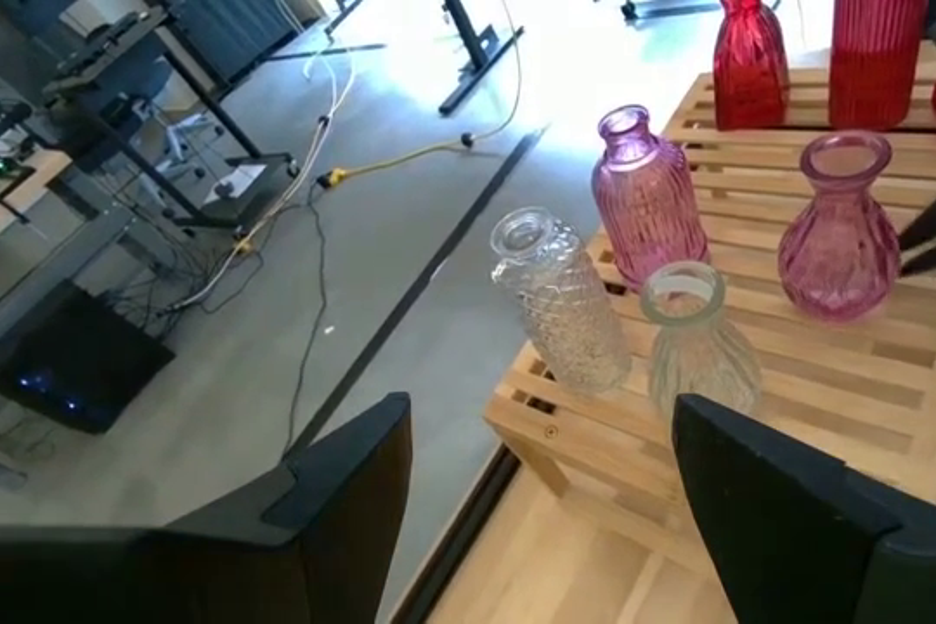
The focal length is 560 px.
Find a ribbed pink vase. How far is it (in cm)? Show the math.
Pixel: (645, 198)
Endpoints: (598, 209), (690, 179)
Span in the image = √((690 - 598)² + (209 - 179)²) = 97 px
Actual span ≈ 5.8 cm
Distance from the camera = focal length × actual span / span in the image = 560 × 5.8 / 97 = 33.5 cm
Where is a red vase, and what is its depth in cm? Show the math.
Pixel: (749, 58)
Endpoints: (715, 65), (786, 65)
Span in the image = 786 - 715 = 71 px
Actual span ≈ 5.4 cm
Distance from the camera = focal length × actual span / span in the image = 560 × 5.4 / 71 = 42.6 cm
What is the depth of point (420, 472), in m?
1.625
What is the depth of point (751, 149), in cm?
45.1
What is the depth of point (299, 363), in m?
2.163
